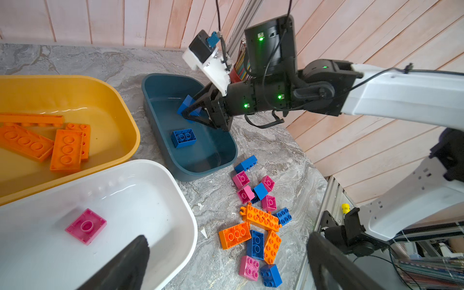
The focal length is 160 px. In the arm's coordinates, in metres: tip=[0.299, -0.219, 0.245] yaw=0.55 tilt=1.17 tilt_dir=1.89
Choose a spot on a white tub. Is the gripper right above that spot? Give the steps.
White tub: pixel (185, 208)
Spot straight below the gripper: (156, 268)
Offset right in the picture ~ 0.019 m
Offset up in the picture ~ 0.072 m
Picture right, in the arm's axes = (cos(yaw), sin(yaw)) = (cos(0.55), sin(0.55)) = (0.853, 0.523)
Picture up, in the arm's axes = (-sin(yaw), cos(yaw)) = (-0.523, 0.853)
Move = offset right * picture right + offset up * picture up = 0.019 * (0.853, 0.523) + 0.072 * (-0.523, 0.853) = (-0.021, 0.071) m
Goal = tip + move = (0.299, -0.219) + (-0.021, 0.071) = (0.278, -0.148) m
Distance to move = sqrt((-0.021)**2 + 0.071**2) = 0.074 m
Lined up (within 0.02 m)? 0.074 >= 0.02, so no
